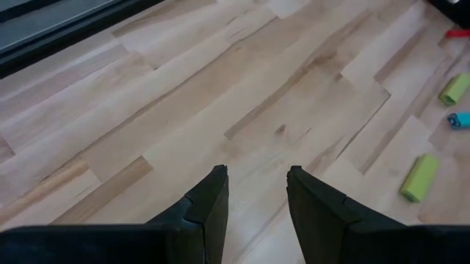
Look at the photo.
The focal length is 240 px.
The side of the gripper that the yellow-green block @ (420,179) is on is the right.
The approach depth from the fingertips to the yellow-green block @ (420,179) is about 7.8 inches.
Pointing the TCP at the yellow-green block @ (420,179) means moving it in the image down.
